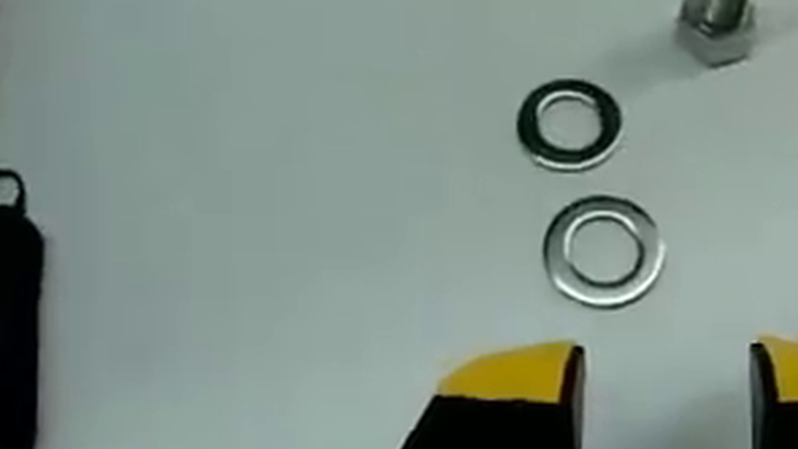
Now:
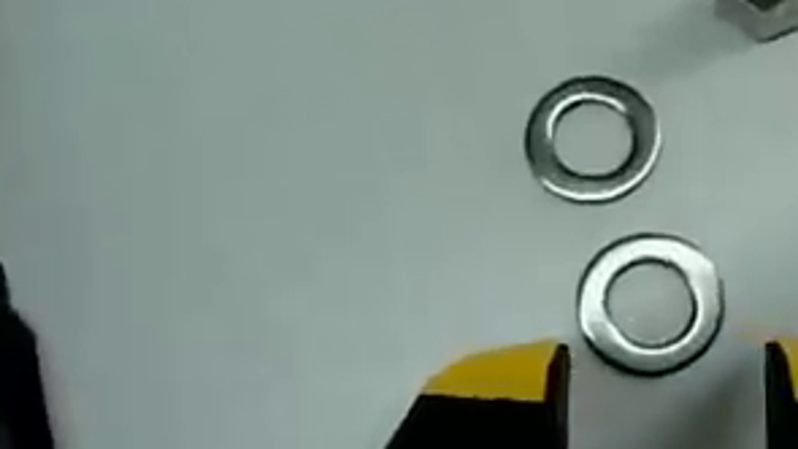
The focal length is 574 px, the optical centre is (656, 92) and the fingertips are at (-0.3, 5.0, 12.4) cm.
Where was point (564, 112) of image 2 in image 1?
[547, 104]
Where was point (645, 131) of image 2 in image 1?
[612, 123]
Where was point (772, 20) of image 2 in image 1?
[718, 48]
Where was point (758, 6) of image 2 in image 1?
[709, 36]
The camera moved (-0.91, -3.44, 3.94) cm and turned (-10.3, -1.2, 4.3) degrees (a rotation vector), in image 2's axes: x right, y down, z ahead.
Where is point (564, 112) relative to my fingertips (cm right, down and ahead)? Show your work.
Match in image 1: (547, 104)
Lens distortion: small
Corrected for the turn = (547, 104) rotated by (10.3, 1.2, -4.3) degrees = (556, 8)
Disparity in y = 8 - 112 = -104 px
Pixels from centre = 8 - 92 = -84 px
Depth = (focal length * move down - pixels from centre * move ahead) / disparity = (574 * (-3.44) - (-84) * 3.94) / (-104) = (-1974.56 - (-330.96)) / (-104) = -1643.6 / (-104) = 15.8 cm
Right of the camera = (x - centre x) * depth / focal length = (564 - 656) * 15.8 / 574 = -2.5 cm
Down from the camera = (y - centre y) * depth / focal length = (112 - 92) * 15.8 / 574 = 0.6 cm
Offset = (right, down, depth) - fingertips = (-2.5, 0.6, 15.8) - (-0.3, 5.0, 12.4) = (-2.2, -4.4, 3.4) cm
Between the fingers? no
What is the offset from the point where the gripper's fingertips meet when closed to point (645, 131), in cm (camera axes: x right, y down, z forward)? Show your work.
Match in image 1: (612, 123)
Lens distortion: small
Corrected for the turn = (612, 123) rotated by (10.3, 1.2, -4.3) degrees = (622, 22)
Disparity in y = 22 - 131 = -109 px
Pixels from centre = 22 - 92 = -70 px
Depth = (focal length * move down - pixels from centre * move ahead) / disparity = (574 * (-3.44) - (-70) * 3.94) / (-109) = (-1974.56 - (-275.8)) / (-109) = -1698.76 / (-109) = 15.6 cm
Right of the camera = (x - centre x) * depth / focal length = (645 - 656) * 15.6 / 574 = -0.3 cm
Down from the camera = (y - centre y) * depth / focal length = (131 - 92) * 15.6 / 574 = 1.1 cm
Offset = (right, down, depth) - fingertips = (-0.3, 1.1, 15.6) - (-0.3, 5.0, 12.4) = (0.0, -3.9, 3.2) cm
Between the fingers? no
